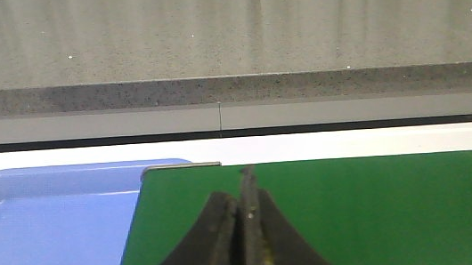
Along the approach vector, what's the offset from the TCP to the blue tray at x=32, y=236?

around 28.6 centimeters

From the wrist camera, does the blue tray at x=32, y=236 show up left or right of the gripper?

left

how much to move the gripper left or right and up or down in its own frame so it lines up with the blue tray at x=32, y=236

20.4 centimeters to the left, 19.6 centimeters down

